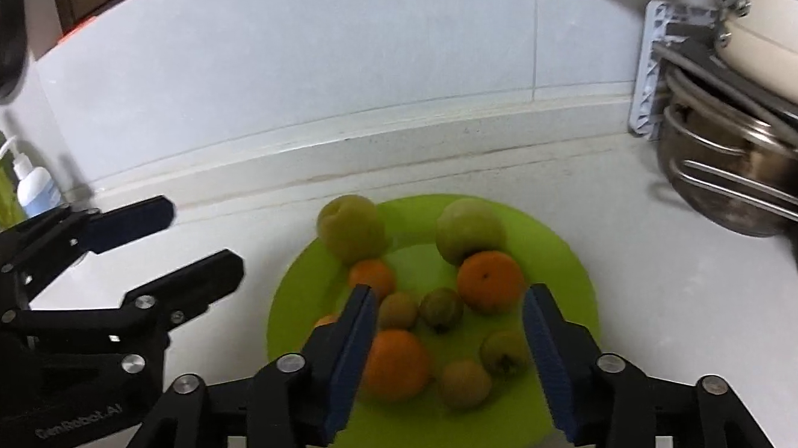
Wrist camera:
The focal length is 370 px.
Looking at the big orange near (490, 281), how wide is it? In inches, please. 1.8 in
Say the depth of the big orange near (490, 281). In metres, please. 0.225 m
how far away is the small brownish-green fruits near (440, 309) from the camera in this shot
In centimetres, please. 22.2 cm
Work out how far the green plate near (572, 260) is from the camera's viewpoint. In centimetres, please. 25.3 cm
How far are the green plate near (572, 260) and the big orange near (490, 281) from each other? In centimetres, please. 6.8 cm
